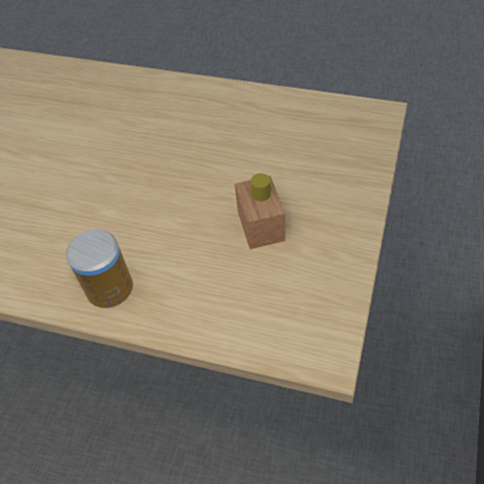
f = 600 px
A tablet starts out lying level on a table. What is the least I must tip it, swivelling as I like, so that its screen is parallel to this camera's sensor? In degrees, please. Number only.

37

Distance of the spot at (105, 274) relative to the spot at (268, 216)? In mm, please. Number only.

257

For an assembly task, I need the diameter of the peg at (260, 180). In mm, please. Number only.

30

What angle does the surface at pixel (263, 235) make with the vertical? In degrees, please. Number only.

0

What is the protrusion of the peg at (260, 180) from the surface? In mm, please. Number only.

32

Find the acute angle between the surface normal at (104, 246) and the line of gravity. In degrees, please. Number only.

0

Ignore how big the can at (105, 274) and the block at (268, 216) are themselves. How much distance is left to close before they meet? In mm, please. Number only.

192

